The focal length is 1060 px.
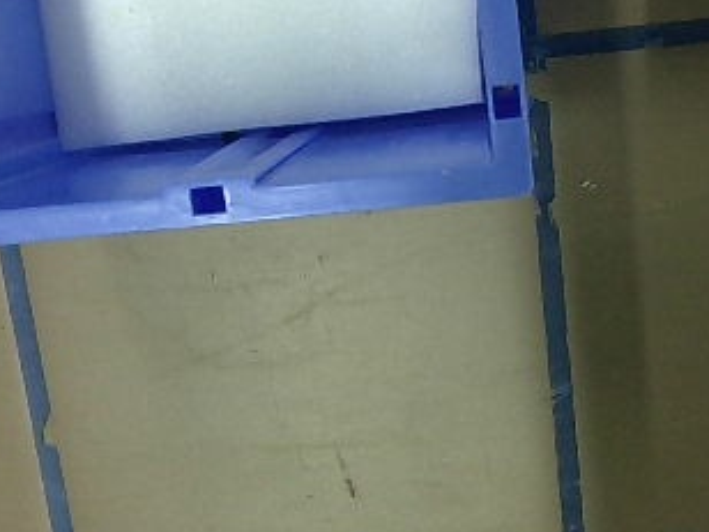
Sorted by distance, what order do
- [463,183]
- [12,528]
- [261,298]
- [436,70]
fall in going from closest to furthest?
1. [463,183]
2. [436,70]
3. [261,298]
4. [12,528]

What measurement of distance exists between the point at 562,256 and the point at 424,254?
0.062 metres

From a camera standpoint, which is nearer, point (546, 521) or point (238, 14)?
point (238, 14)

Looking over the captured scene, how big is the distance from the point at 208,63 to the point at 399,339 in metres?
0.149

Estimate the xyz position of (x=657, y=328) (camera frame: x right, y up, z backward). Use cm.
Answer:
(13.6, -2.8, -47.0)

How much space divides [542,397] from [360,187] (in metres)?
0.193

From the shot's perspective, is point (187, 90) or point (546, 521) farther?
point (546, 521)

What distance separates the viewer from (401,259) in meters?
0.479

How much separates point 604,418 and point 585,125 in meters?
0.136

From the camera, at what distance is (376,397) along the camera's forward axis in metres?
0.497

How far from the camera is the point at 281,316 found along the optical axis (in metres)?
0.493

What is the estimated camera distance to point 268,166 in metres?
0.368

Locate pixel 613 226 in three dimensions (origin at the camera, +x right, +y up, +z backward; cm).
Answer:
(11.4, 1.7, -46.2)

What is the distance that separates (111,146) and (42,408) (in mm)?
144

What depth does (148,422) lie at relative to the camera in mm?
515

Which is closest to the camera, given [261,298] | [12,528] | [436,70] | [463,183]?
[463,183]

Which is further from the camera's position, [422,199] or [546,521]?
[546,521]

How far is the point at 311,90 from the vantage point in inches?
17.02

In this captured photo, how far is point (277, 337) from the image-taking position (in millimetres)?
496

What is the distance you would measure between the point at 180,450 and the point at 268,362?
0.201ft

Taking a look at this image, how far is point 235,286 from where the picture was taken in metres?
0.493

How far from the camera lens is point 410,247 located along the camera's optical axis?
1.565 ft

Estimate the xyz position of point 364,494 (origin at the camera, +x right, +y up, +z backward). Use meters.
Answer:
(0.005, -0.108, -0.509)
